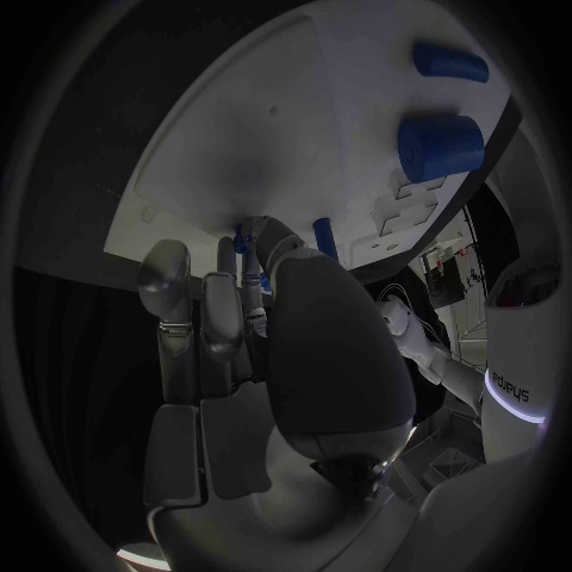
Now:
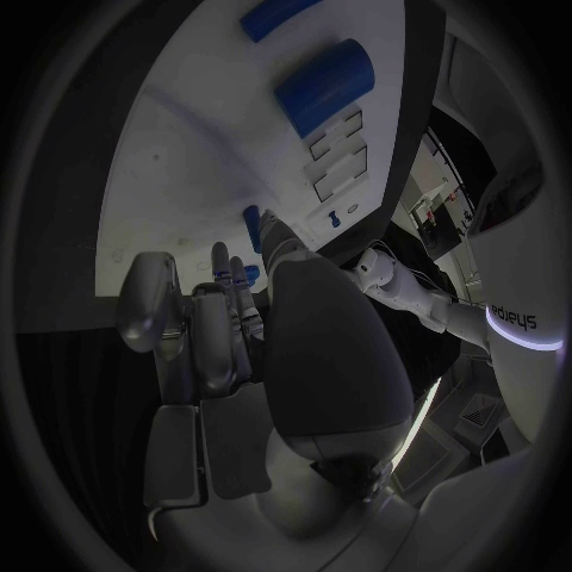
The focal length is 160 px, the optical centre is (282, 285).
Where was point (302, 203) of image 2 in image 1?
[357, 228]
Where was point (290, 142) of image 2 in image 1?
[383, 172]
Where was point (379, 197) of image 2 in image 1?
[413, 242]
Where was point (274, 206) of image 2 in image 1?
[339, 224]
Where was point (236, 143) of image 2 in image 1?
[345, 148]
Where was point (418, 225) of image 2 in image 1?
[426, 271]
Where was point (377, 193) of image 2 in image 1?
[414, 239]
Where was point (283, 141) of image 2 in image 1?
[379, 168]
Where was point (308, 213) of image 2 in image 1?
[355, 239]
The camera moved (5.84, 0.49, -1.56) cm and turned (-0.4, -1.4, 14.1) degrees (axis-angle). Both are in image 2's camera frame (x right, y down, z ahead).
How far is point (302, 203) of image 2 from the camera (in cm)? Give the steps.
Match in image 1: (357, 228)
Lens distortion: too large to triangulate
Depth ≈ 20.3 cm
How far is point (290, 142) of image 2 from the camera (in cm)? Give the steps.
Match in image 1: (383, 172)
Lens distortion: too large to triangulate
Depth ≈ 11.7 cm
